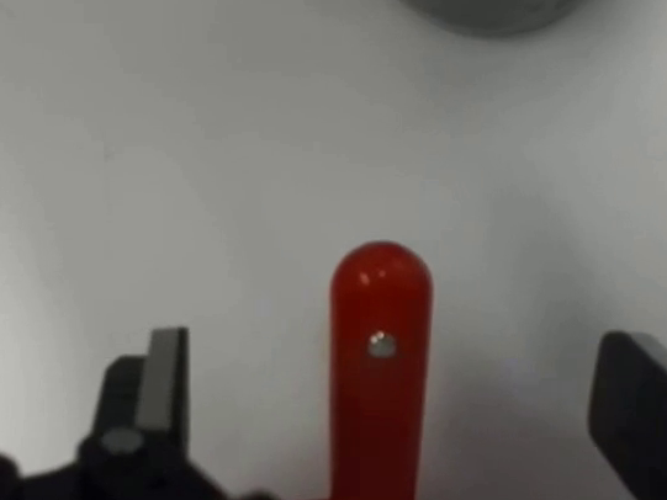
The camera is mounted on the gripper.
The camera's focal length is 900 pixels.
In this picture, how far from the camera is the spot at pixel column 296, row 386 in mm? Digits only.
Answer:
246
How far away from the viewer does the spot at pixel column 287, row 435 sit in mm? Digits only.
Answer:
244
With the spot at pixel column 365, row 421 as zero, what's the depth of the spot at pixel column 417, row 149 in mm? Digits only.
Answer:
90
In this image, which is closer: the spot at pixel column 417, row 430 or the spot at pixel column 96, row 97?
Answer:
spot at pixel column 417, row 430
